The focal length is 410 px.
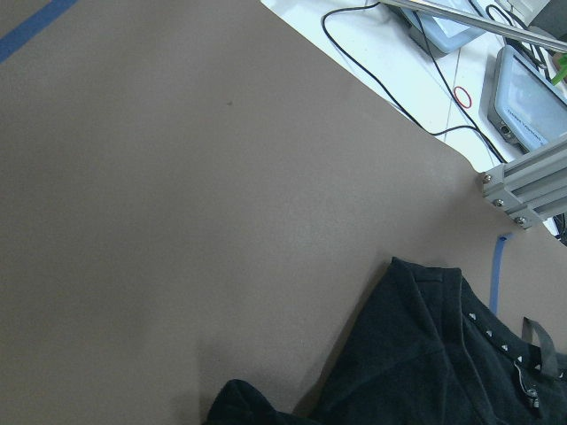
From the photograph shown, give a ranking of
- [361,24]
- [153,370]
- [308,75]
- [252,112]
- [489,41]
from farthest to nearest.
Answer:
[489,41]
[361,24]
[308,75]
[252,112]
[153,370]

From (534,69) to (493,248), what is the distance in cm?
59.4

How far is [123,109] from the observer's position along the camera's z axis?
25.2cm

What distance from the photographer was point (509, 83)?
2.376ft

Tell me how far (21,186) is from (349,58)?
0.467 metres

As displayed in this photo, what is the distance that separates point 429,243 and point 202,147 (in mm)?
203

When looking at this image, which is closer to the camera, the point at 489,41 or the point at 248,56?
the point at 248,56

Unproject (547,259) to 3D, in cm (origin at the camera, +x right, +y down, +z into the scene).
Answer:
(27.4, 4.7, 42.6)

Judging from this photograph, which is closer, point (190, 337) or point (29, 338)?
point (29, 338)

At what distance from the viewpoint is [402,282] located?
0.299 m

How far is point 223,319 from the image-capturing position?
0.235m

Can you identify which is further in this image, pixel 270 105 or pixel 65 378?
pixel 270 105

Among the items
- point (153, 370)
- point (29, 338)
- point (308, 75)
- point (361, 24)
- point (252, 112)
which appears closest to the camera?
point (29, 338)

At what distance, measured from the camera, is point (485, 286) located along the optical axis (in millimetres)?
362

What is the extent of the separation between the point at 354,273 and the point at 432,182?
138 mm

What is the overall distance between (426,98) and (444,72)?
95 millimetres

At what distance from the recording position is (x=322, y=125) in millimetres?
334

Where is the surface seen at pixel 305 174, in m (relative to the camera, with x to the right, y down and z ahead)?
(0.016, -0.030, 0.305)

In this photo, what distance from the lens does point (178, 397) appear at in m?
0.208

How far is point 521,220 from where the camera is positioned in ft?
1.332

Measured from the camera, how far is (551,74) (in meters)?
0.880

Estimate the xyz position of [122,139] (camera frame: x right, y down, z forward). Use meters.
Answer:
(-0.096, -0.045, 0.245)

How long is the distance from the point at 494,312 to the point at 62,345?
33.1cm
